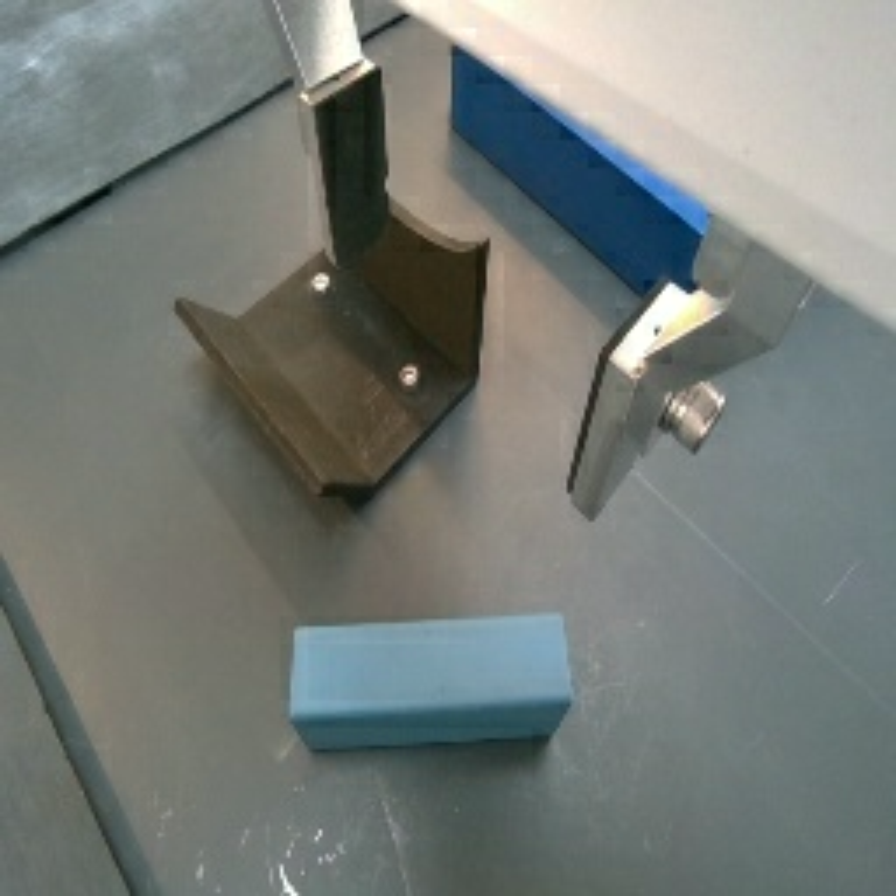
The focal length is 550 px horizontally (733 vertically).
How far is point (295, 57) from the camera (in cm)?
14.7
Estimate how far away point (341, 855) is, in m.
0.20
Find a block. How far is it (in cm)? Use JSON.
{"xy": [502, 677], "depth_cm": 19.4}
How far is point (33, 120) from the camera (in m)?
0.35
